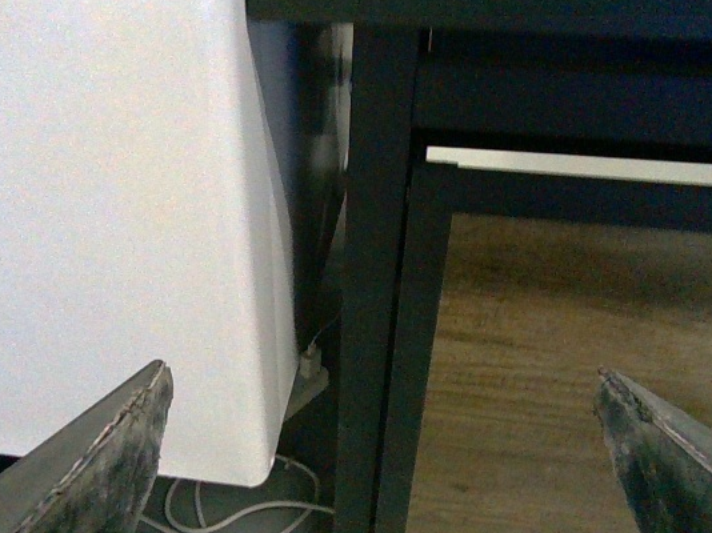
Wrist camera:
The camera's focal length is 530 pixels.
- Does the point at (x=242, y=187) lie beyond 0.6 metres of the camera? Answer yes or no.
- No.
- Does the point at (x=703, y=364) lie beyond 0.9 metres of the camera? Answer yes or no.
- No.
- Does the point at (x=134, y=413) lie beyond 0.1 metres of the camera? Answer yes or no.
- No.
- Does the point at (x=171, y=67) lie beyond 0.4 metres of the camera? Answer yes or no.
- No.
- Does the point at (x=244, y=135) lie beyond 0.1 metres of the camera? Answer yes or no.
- Yes.
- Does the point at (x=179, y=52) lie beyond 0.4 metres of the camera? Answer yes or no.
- No.
